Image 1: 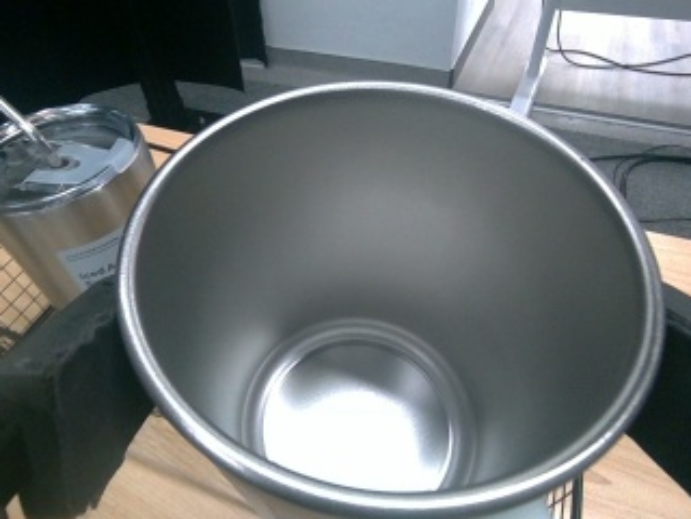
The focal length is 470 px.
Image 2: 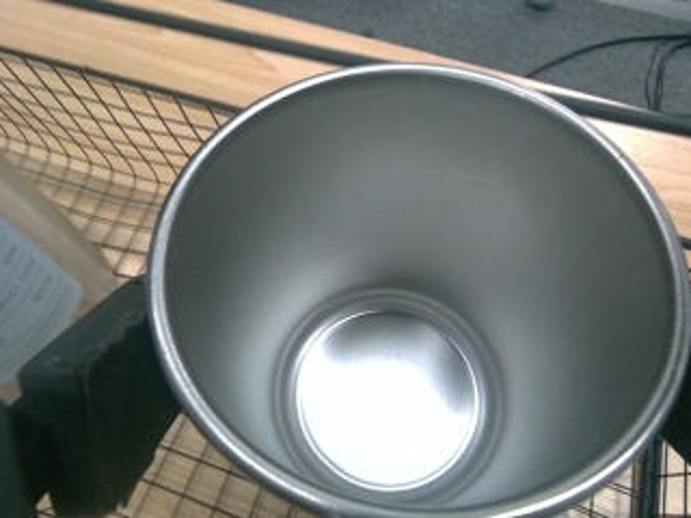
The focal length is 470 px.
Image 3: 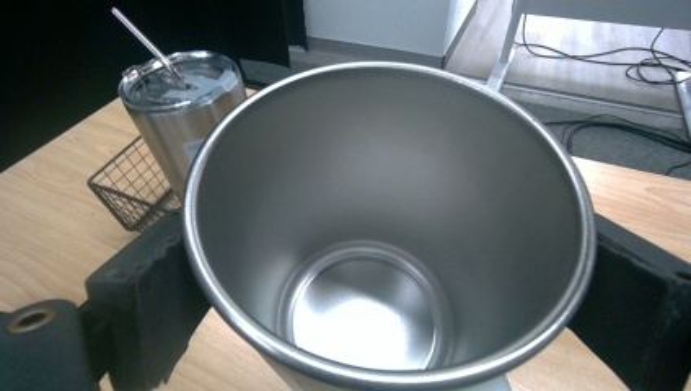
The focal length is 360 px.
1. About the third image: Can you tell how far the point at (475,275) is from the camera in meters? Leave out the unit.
0.101
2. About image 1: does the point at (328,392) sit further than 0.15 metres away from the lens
No
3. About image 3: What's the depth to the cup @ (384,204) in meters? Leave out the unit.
0.119
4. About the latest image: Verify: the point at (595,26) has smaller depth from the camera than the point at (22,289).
No
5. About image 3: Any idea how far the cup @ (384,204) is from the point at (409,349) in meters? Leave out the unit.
0.046
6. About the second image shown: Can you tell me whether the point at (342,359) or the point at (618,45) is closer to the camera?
point at (342,359)
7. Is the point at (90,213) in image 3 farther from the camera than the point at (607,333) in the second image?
Yes
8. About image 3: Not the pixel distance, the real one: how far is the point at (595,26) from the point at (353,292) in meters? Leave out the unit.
2.492
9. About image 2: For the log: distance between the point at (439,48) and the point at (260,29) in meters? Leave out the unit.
1.049
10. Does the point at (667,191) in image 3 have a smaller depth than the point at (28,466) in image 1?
No
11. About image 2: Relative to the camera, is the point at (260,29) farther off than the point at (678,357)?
Yes
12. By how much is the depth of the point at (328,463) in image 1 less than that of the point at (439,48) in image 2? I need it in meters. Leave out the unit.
1.114
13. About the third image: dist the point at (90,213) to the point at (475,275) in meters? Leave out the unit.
0.448
